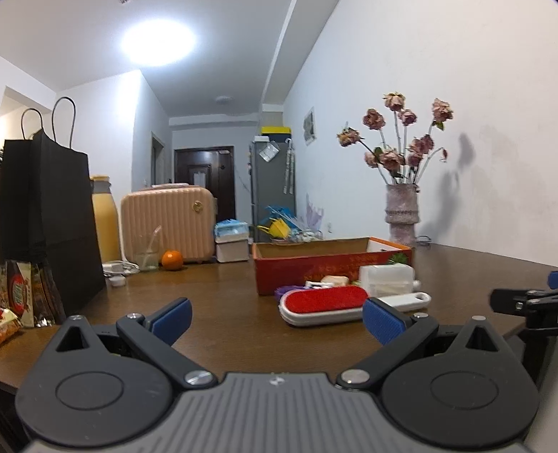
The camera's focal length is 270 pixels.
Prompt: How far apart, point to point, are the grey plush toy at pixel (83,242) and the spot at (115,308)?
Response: This photo doesn't show any grey plush toy.

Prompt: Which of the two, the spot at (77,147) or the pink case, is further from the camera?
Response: That would be the spot at (77,147).

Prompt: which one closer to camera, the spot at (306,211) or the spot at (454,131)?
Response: The nearer one is the spot at (454,131).

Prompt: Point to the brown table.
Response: (222,306)

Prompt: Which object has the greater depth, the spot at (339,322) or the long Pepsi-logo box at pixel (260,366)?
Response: I don't see any long Pepsi-logo box in this image.

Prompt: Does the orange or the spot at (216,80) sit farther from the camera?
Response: That would be the spot at (216,80).

